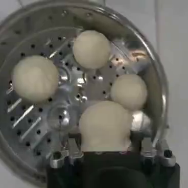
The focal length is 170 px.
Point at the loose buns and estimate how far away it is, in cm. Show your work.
Position in the image: (35, 79)
Edges: (14, 68), (56, 89)
Span in the image = sqrt((56 - 14)^2 + (89 - 68)^2) = 47 px
Physical span ≈ 7.2 cm
Depth = focal length * physical span / span in the image = 170 * 7.2 / 47 = 26.0 cm
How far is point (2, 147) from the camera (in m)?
0.23
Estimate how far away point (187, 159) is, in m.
0.50
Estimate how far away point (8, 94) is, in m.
0.28
